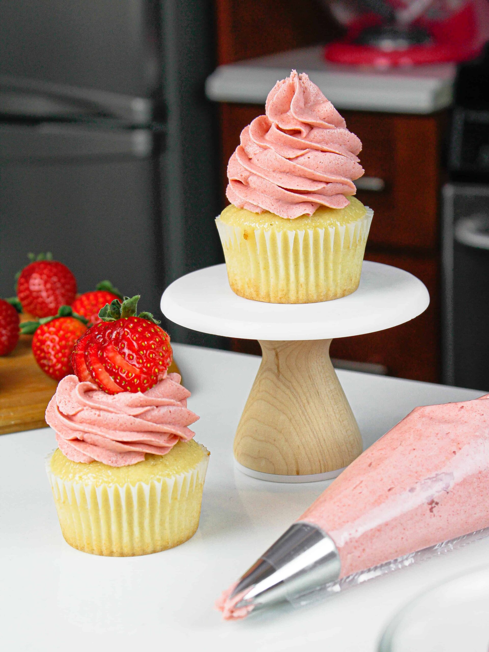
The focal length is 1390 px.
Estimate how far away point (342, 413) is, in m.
0.684
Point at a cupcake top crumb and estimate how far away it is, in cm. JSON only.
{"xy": [130, 472], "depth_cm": 59.9}
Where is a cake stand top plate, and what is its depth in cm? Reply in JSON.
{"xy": [294, 319], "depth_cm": 63.4}
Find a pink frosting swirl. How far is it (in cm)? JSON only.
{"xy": [118, 420], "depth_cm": 59.4}
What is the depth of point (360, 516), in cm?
57.0
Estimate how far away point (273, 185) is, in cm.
65.2
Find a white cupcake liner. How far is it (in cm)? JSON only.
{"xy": [130, 512], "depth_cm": 59.9}
